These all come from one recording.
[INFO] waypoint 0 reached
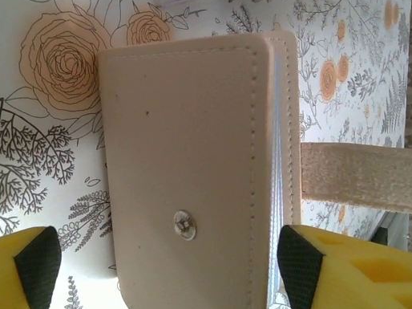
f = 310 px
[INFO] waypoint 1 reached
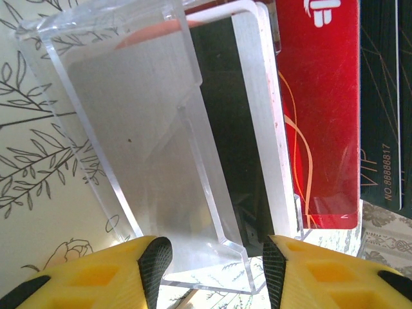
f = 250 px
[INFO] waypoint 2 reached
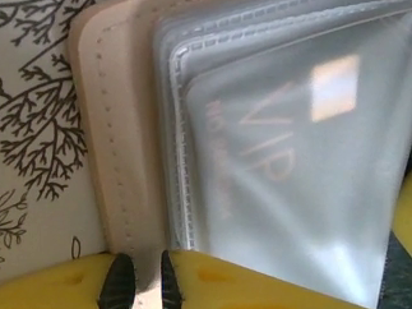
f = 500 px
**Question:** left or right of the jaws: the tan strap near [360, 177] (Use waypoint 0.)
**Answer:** Easy: right.

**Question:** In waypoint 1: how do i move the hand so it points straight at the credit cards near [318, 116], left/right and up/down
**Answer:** Approximately 1.4 inches to the right and 1.8 inches up.

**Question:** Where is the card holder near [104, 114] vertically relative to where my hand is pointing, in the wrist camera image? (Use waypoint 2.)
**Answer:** I'd say 1.4 inches up.

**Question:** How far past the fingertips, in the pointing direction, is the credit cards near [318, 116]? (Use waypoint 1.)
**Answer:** Approximately 0.5 inches.

